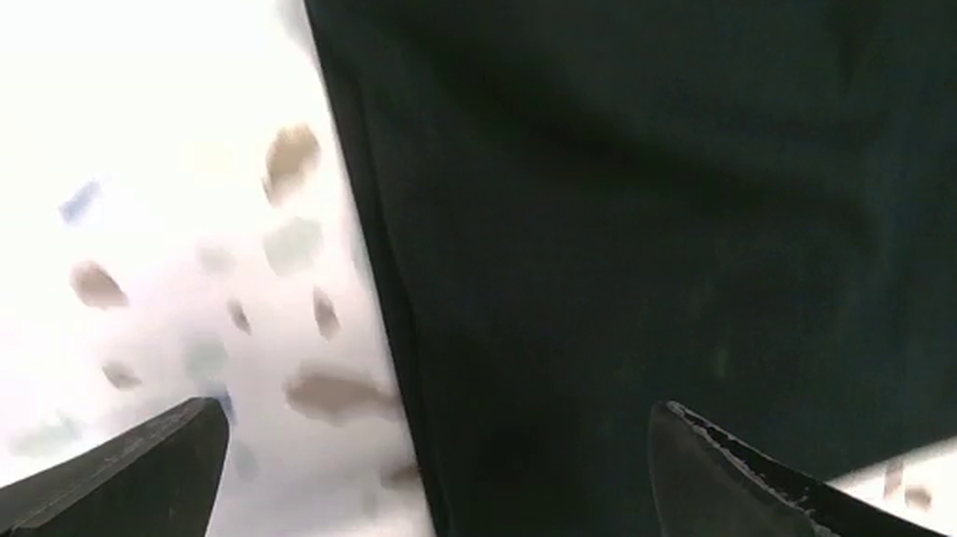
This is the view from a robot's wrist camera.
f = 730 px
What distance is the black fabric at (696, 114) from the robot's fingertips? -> About 10.1 centimetres
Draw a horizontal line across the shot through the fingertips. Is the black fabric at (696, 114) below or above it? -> Above
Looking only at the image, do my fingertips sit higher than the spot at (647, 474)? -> Yes
